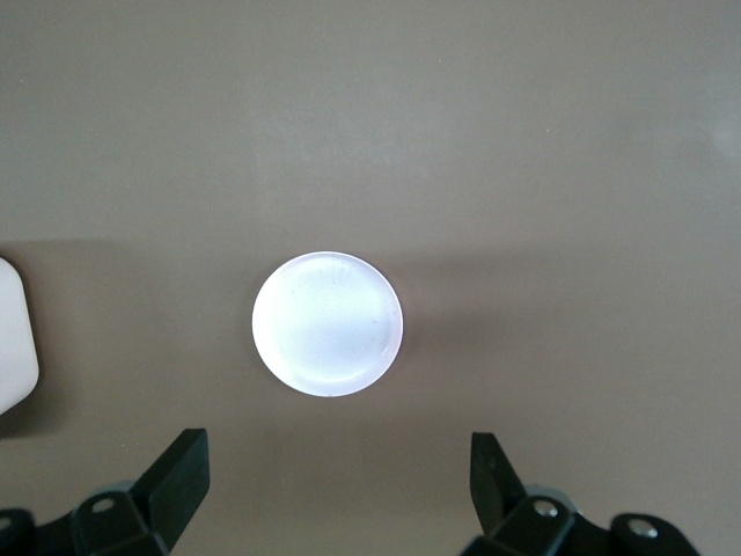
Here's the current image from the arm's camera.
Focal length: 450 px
jaw tip to the pale plate near [328, 323] distance - 40.8 centimeters
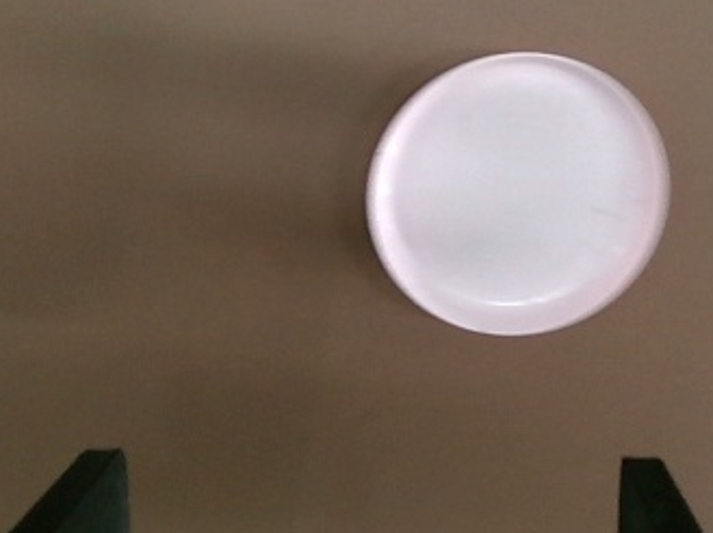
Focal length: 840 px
jaw tip to the pale plate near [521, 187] distance - 38.5 centimeters
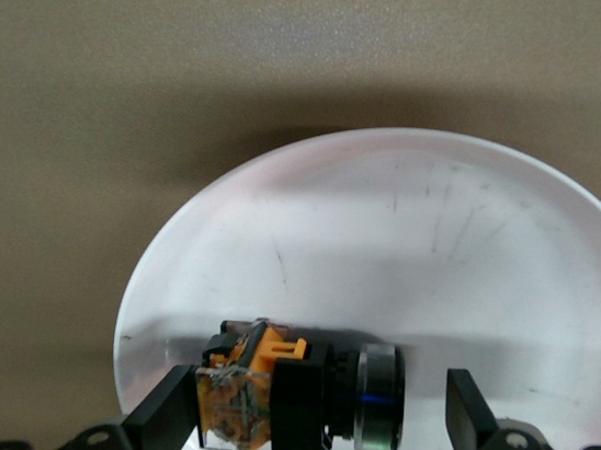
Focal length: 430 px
jaw tip to the pale plate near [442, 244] distance - 7.0 centimeters
